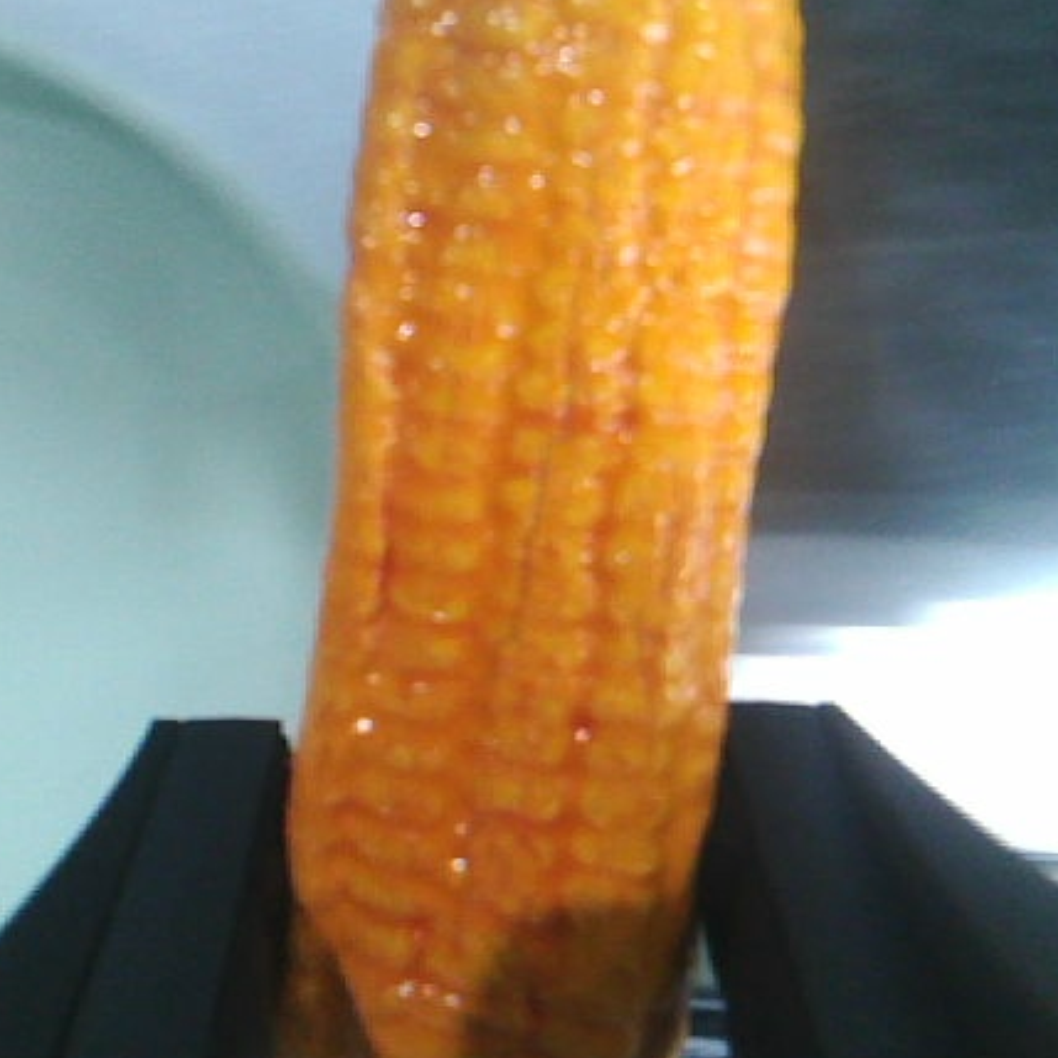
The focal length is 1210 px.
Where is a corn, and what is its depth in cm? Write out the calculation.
Pixel: (568, 282)
Edges: (342, 482), (747, 525)
Apparent size = √((747 − 342)² + (525 − 482)²) = 407 px
Real size ≈ 3.5 cm
Depth = focal length × real size / apparent size = 1210 × 3.5 / 407 = 10.4 cm
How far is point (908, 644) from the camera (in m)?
0.175
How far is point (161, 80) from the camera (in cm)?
20.4
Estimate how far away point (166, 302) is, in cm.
20.7
